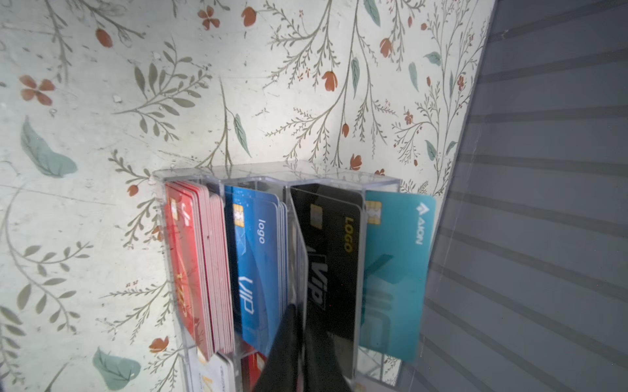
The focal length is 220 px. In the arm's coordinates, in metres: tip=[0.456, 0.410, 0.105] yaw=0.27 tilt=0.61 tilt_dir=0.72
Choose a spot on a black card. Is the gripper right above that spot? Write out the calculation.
Black card: at (334, 244)
Going straight down, the gripper lands at: (282, 294)
Gap right in the image: about 0.022 m
Gap up in the image: about 0.024 m
Image right, in the arm's axes = (cos(yaw), sin(yaw)) = (cos(0.27), sin(0.27)) = (0.964, 0.267)
Image up, in the arm's axes = (-sin(yaw), cos(yaw)) = (-0.267, 0.964)
Move = gap right * image right + gap up * image up = 0.022 * (0.964, 0.267) + 0.024 * (-0.267, 0.964) = (0.015, 0.029) m
Target = tip + move = (0.456, 0.410) + (0.015, 0.029) = (0.471, 0.439) m
Length of the move = sqrt(0.015^2 + 0.029^2) = 0.033 m
Lined up (within 0.02 m)? 0.033 >= 0.02, so no
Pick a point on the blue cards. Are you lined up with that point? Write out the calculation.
Blue cards: at (258, 254)
Going straight down, the gripper lands at: (282, 294)
Gap right in the image: about -0.006 m
Gap up in the image: about 0.016 m
Image right, in the arm's axes = (cos(yaw), sin(yaw)) = (cos(0.27), sin(0.27)) = (0.964, 0.267)
Image up, in the arm's axes = (-sin(yaw), cos(yaw)) = (-0.267, 0.964)
Move = gap right * image right + gap up * image up = -0.006 * (0.964, 0.267) + 0.016 * (-0.267, 0.964) = (-0.010, 0.014) m
Target = tip + move = (0.456, 0.410) + (-0.010, 0.014) = (0.446, 0.424) m
Length of the move = sqrt((-0.010)^2 + 0.014^2) = 0.017 m
Lined up (within 0.02 m)? 0.017 < 0.02, so yes
